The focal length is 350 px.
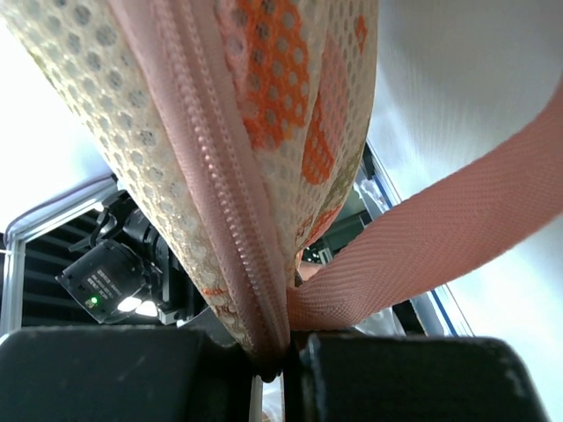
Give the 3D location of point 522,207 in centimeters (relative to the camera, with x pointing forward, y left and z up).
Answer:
(7.5, -4.9, 0.2)

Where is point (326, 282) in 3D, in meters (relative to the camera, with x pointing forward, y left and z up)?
(0.079, -0.008, -0.015)

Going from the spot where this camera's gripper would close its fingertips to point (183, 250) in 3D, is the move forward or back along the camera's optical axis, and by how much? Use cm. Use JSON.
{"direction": "back", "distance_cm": 8.0}

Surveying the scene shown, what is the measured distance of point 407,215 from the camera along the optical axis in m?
0.077

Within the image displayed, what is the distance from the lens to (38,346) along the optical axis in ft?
0.114

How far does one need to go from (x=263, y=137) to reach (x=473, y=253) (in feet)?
0.173

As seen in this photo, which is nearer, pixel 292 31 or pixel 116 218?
pixel 292 31

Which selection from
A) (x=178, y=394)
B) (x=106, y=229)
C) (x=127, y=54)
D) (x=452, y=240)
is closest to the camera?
(x=178, y=394)

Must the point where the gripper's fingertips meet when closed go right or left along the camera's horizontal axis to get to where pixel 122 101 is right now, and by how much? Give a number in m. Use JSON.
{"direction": "left", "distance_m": 0.025}

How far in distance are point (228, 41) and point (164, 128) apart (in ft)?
0.061

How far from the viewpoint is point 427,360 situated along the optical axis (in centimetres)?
3.5

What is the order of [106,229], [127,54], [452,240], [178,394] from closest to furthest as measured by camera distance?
[178,394] → [127,54] → [452,240] → [106,229]

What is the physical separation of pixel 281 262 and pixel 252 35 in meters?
0.044

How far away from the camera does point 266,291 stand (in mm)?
72

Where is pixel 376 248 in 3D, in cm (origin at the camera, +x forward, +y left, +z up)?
(7.8, -1.9, -0.7)

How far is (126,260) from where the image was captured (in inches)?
12.21

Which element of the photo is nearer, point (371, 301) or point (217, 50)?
point (217, 50)

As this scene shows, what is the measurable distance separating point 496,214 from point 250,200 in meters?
0.053

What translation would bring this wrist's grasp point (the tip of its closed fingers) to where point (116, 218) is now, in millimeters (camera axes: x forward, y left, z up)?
(211, 179, 17)

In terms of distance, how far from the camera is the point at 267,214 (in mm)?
71

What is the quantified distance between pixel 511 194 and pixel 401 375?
2.28 inches

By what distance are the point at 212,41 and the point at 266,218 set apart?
1.32 inches

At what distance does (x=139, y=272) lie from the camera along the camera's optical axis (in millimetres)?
314

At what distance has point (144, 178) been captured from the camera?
63mm

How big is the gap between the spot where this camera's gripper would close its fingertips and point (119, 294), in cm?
22.0

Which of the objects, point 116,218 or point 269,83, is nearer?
point 269,83

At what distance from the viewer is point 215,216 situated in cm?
6.5
